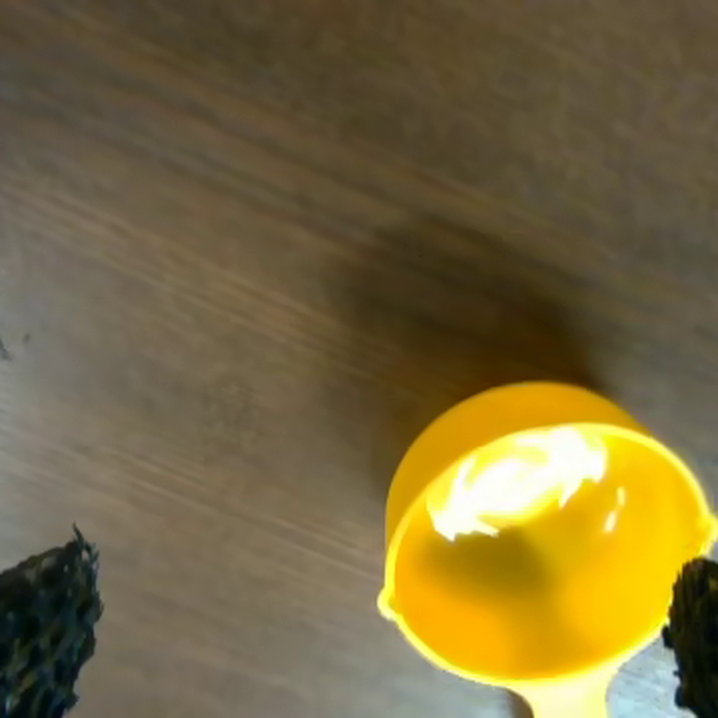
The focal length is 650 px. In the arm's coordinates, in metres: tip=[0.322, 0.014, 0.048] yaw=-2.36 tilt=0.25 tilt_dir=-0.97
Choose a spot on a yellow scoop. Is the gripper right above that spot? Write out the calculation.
Yellow scoop: pixel (551, 519)
Going straight down, the gripper lands at: (383, 497)
Offset right in the picture ≈ 0.041 m
Offset up in the picture ≈ -0.017 m
Picture right, in the arm's axes = (cos(yaw), sin(yaw)) = (cos(-2.36), sin(-2.36)) = (-0.710, -0.704)
Picture up, in the arm's axes = (-sin(yaw), cos(yaw)) = (0.704, -0.710)
Move = offset right × picture right + offset up × picture up = 0.041 × (-0.710, -0.704) + (-0.017) × (0.704, -0.710) = (-0.041, -0.017) m
Goal = tip + move = (0.322, 0.014) + (-0.041, -0.017) = (0.281, -0.003) m
Distance to move = √((-0.041)² + (-0.017)²) = 0.044 m
Lined up (within 0.02 m)? 0.044 ≥ 0.02, so no
